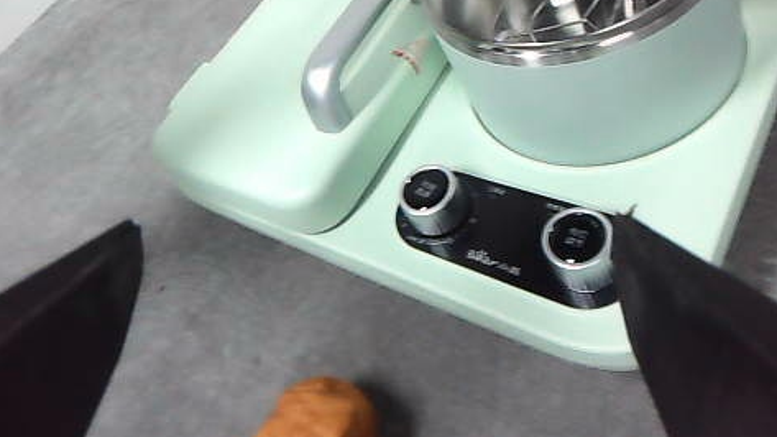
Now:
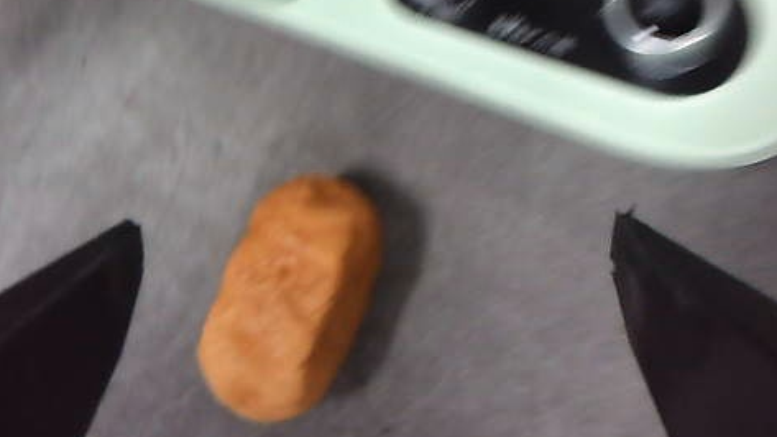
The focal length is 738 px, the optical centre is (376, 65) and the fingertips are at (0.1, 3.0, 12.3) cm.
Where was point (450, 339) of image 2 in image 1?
out of view
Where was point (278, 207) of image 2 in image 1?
[298, 396]
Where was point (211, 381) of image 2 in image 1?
out of view
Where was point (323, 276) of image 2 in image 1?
out of view
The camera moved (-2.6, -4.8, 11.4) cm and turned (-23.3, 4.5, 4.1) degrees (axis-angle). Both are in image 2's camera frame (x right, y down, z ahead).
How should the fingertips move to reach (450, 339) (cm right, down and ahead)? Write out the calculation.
In image 1: out of view, so can't triangulate
Depth by eye ≈ 28.9 cm
Right of the camera = (x - centre x) × depth / focal length = (450 - 376) × 28.9 / 738 = 2.9 cm
Down from the camera = (y - centre y) × depth / focal length = (339 - 65) × 28.9 / 738 = 10.7 cm
Offset = (right, down, depth) - fingertips = (2.9, 10.7, 28.9) - (0.1, 3.0, 12.3) = (2.8, 7.7, 16.6) cm
Between the fingers? no
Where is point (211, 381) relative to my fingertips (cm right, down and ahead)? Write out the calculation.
In image 1: out of view, so can't triangulate
Depth by eye ≈ 27.4 cm
Right of the camera = (x - centre x) × depth / focal length = (211 - 376) × 27.4 / 738 = -6.1 cm
Down from the camera = (y - centre y) × depth / focal length = (381 - 65) × 27.4 / 738 = 11.7 cm
Offset = (right, down, depth) - fingertips = (-6.1, 11.7, 27.4) - (0.1, 3.0, 12.3) = (-6.2, 8.7, 15.1) cm
Between the fingers? no
